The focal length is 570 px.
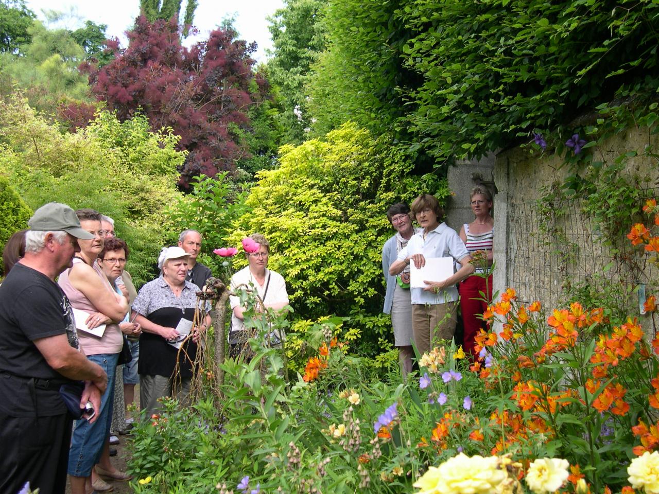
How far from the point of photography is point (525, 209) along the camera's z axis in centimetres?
459

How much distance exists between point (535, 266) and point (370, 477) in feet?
9.31

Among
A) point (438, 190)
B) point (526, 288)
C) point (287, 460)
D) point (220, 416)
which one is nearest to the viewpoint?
point (287, 460)

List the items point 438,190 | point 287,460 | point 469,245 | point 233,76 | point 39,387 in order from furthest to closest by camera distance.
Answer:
point 233,76 > point 438,190 > point 469,245 > point 39,387 > point 287,460

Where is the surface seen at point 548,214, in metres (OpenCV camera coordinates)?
(1.61, -0.24, 4.17)

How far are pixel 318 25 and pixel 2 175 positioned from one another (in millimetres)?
16003

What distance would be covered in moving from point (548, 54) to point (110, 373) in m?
3.57

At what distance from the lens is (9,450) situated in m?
2.74

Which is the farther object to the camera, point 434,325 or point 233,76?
point 233,76

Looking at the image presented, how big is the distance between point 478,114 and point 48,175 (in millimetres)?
10012

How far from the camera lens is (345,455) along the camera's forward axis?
209cm

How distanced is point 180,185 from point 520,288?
673 inches

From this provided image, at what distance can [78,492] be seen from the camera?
11.5 feet

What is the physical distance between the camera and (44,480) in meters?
2.85

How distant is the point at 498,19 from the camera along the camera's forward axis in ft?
12.6

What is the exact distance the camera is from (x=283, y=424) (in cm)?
221

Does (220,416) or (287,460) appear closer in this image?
(287,460)

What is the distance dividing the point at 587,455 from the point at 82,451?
2998 mm

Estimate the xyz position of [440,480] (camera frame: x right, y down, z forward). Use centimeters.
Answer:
(18, 39, 94)

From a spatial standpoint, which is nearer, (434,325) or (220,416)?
(220,416)

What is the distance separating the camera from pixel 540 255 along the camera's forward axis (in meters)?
4.33

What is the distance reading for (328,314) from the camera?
6.56 meters

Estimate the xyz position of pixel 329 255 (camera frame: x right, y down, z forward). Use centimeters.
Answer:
(0, 9, 628)
